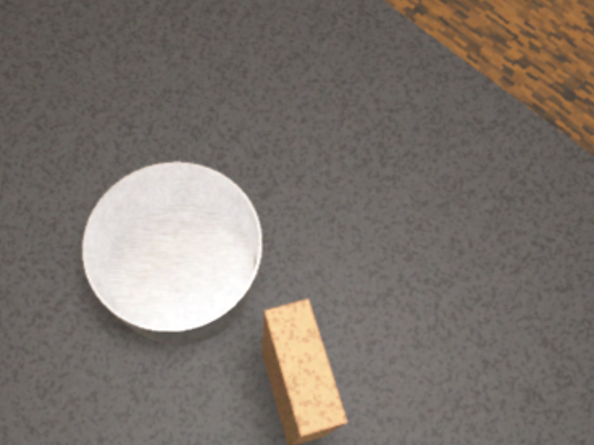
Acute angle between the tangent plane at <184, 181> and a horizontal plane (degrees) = 88
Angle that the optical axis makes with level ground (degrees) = 68
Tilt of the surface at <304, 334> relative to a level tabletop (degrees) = 0
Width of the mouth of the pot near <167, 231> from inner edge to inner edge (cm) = 11.4
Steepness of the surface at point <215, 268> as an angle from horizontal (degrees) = 0
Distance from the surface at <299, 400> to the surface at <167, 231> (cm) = 20.7
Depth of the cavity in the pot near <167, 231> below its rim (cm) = 6.1
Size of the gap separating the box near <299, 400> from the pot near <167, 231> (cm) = 2.6
